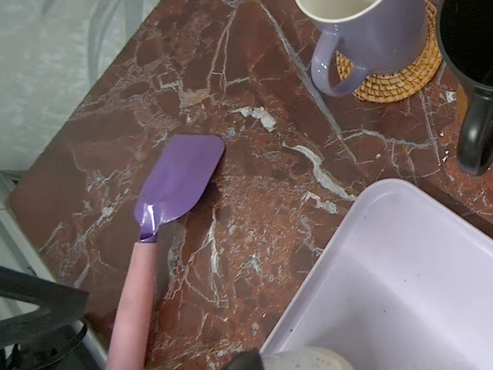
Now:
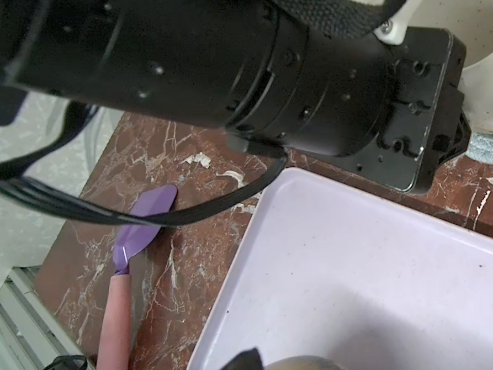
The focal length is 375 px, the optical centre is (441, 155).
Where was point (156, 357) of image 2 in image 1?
[185, 352]
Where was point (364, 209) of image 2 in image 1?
[492, 262]
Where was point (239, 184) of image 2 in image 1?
[315, 168]
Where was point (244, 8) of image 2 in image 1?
moved
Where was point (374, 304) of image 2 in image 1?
out of view
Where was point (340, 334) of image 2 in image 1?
out of view
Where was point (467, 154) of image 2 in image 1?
out of view
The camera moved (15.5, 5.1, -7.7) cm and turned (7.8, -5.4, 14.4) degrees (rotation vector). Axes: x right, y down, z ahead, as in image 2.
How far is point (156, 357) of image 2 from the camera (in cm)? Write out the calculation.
Match in image 1: (185, 352)
Lens distortion: small, but non-square pixels can throw off triangulation
Depth ≈ 38.2 cm
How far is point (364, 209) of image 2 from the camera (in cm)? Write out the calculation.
Match in image 1: (492, 262)
Lens distortion: small, but non-square pixels can throw off triangulation
Depth ≈ 33.7 cm
